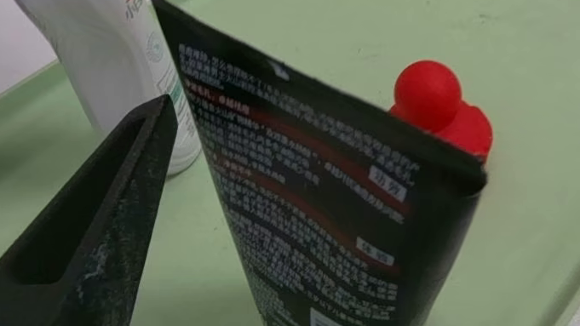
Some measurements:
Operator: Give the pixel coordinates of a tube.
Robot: <302, 187>
